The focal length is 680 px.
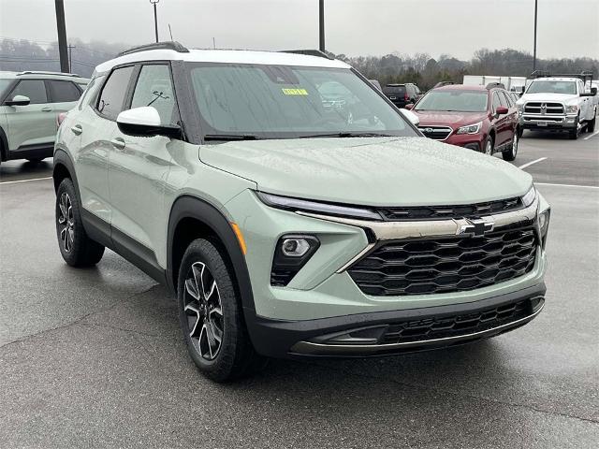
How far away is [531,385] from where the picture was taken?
3.64 metres

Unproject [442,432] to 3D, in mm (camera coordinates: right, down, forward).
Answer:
(662, 965, 3133)

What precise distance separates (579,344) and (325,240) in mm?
2187

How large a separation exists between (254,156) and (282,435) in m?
1.38

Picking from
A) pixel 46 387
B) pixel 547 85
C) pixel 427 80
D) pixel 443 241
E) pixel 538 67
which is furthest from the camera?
pixel 427 80

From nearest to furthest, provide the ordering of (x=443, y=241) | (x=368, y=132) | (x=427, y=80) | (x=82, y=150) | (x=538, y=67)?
(x=443, y=241) → (x=368, y=132) → (x=82, y=150) → (x=538, y=67) → (x=427, y=80)

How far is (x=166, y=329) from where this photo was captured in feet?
14.7

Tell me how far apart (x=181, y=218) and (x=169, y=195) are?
0.72ft

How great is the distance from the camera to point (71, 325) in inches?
181

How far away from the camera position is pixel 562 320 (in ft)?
15.4

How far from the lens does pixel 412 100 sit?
4025 cm

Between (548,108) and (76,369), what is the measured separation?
20378mm

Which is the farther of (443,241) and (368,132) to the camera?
(368,132)

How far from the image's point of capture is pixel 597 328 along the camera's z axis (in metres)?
4.51

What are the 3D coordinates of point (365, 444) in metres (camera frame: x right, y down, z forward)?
(0.30, 0.99, 3.02)

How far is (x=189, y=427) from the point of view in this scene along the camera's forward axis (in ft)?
10.4

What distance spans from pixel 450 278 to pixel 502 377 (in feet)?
3.21

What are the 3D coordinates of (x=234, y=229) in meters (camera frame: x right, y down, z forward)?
(-0.30, 0.02, 3.16)

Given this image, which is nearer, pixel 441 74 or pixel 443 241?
pixel 443 241

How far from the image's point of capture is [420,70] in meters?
68.1

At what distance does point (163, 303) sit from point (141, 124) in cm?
171

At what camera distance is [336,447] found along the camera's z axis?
3.00 metres

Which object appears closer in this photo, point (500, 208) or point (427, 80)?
point (500, 208)
